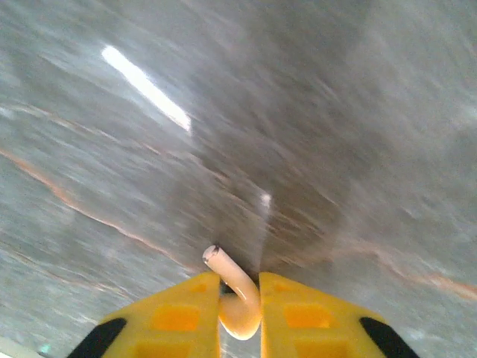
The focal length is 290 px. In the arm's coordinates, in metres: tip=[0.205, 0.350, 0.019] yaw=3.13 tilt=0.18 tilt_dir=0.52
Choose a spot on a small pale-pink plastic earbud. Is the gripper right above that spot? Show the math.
Small pale-pink plastic earbud: at (238, 302)
Spot straight below the gripper: (242, 286)
Gap right in the picture: about -0.001 m
Gap up in the picture: about -0.001 m
Picture right, in the arm's axes = (cos(yaw), sin(yaw)) = (cos(3.13), sin(3.13)) = (-1.000, 0.012)
Picture up, in the arm's axes = (-sin(yaw), cos(yaw)) = (-0.012, -1.000)
Move = gap right * picture right + gap up * picture up = -0.001 * (-1.000, 0.012) + (-0.001) * (-0.012, -1.000) = (0.001, 0.001) m
New position = tip + move = (0.205, 0.350) + (0.001, 0.001) = (0.206, 0.351) m
Length of the move = sqrt(0.001^2 + 0.001^2) = 0.001 m
Lined up (within 0.02 m)? 0.001 < 0.02, so yes
